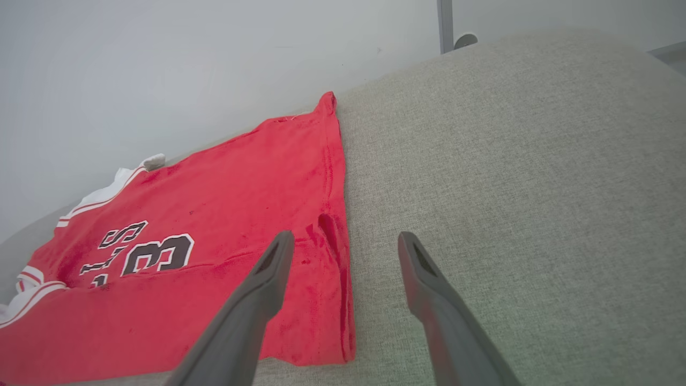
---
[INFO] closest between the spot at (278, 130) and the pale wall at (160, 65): the spot at (278, 130)
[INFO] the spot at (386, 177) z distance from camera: 213 millimetres
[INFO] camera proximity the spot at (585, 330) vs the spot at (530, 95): the spot at (585, 330)
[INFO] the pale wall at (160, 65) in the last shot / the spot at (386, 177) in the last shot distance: 448 millimetres
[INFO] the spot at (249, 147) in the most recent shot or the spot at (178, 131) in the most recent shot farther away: the spot at (178, 131) in the most recent shot
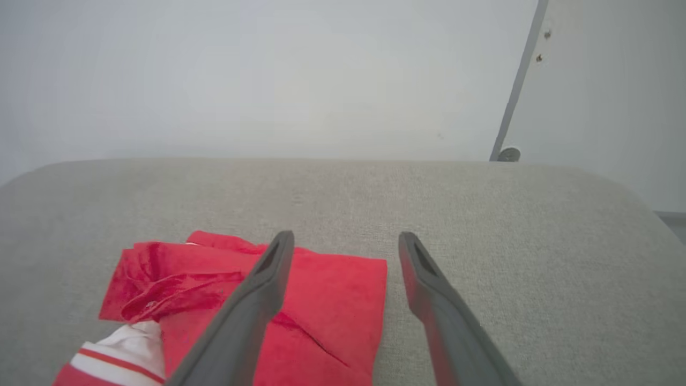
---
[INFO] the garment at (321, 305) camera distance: 186 millimetres
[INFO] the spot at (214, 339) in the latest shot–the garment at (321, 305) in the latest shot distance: 133 millimetres
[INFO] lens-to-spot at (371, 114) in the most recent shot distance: 521 millimetres
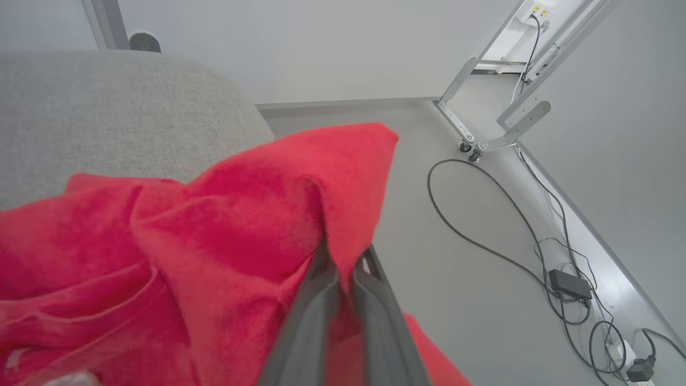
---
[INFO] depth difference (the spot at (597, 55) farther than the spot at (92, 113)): 406 millimetres
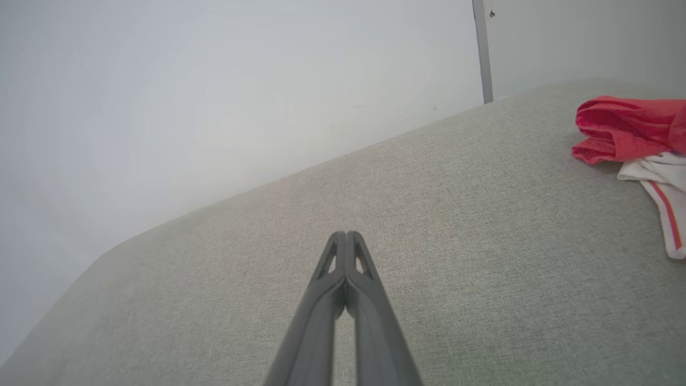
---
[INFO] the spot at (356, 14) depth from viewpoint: 486 millimetres
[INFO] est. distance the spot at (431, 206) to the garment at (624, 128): 161 millimetres
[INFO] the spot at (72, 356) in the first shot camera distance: 205 millimetres
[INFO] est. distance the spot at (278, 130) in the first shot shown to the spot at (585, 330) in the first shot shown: 297 millimetres
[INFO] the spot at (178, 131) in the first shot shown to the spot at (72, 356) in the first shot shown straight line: 429 millimetres
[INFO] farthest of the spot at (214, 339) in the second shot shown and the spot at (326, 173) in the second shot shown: the spot at (326, 173) in the second shot shown
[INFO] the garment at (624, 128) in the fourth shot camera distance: 201 millimetres
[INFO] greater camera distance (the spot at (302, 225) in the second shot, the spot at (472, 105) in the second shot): the spot at (472, 105) in the second shot
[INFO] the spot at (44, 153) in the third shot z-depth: 176 millimetres
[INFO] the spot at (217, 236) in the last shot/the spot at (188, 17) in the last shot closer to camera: the spot at (217, 236) in the last shot
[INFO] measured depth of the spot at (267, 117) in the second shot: 559 millimetres
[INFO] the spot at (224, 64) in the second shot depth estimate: 499 millimetres
